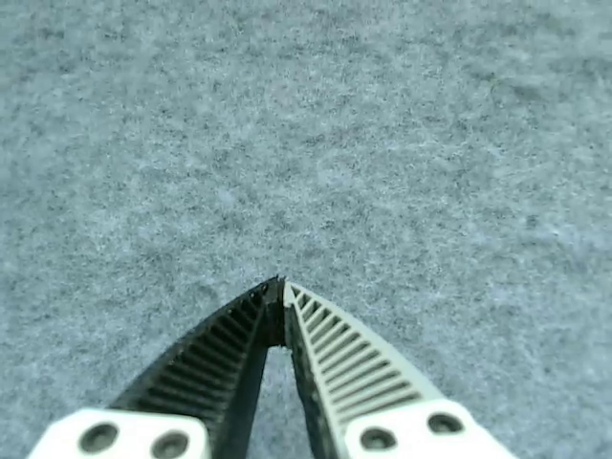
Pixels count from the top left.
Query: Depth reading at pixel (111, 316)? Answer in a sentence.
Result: Along the camera's viewing axis, pixel (111, 316) is 0.144 m out.
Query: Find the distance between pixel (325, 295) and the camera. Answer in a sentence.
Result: Pixel (325, 295) appears at a camera distance of 0.147 m.
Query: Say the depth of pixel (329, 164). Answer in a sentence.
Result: The distance between the camera and pixel (329, 164) comes out to 0.158 m.
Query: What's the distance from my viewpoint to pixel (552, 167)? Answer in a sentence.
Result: Pixel (552, 167) has a depth from the camera of 0.159 m.
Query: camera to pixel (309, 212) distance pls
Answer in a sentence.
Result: Pixel (309, 212) lies at roughly 0.153 m from the camera.
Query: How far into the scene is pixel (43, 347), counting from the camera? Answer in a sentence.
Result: Seen from the camera, pixel (43, 347) lies at a depth of 0.142 m.
